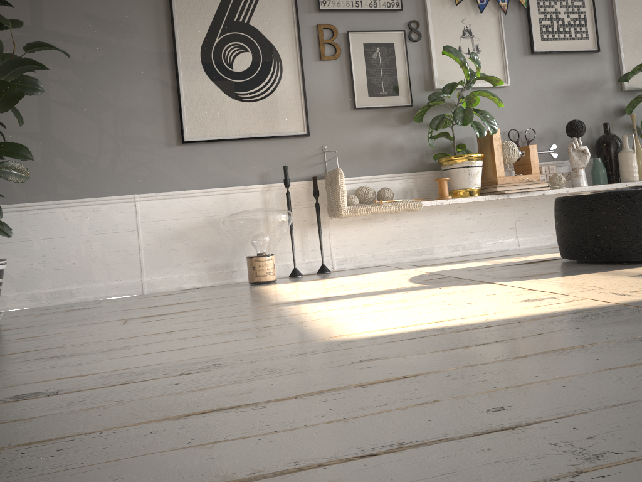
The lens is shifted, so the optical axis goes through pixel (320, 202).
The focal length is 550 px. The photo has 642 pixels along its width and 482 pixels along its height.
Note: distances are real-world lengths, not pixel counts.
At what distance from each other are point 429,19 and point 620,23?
159 centimetres

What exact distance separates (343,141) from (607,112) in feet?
6.90

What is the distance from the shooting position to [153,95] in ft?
11.2

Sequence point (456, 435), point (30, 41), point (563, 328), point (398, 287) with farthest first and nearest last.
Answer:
point (30, 41)
point (398, 287)
point (563, 328)
point (456, 435)

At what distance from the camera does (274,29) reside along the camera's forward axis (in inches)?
141

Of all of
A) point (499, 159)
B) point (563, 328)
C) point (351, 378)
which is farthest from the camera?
point (499, 159)

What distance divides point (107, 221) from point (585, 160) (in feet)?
10.5

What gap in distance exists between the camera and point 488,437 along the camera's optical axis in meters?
0.80

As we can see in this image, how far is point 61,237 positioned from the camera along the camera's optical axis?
325cm

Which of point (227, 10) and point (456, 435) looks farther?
point (227, 10)

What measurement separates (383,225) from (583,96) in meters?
1.86

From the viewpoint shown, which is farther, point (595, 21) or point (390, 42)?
point (595, 21)

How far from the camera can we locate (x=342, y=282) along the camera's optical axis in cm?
292

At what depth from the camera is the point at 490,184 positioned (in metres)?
3.74

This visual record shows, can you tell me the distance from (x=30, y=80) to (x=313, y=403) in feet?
8.04

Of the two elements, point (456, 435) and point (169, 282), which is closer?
point (456, 435)

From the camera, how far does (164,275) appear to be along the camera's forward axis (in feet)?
11.1

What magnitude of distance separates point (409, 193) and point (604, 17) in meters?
2.12

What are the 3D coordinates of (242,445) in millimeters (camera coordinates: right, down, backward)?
(-120, 374, -855)

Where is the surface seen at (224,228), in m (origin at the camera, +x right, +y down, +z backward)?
(-0.55, 0.15, -3.18)

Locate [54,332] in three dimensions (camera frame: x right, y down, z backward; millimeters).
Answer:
(-1044, 505, -2171)

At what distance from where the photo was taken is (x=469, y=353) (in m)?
1.26

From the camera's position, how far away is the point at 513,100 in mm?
4011
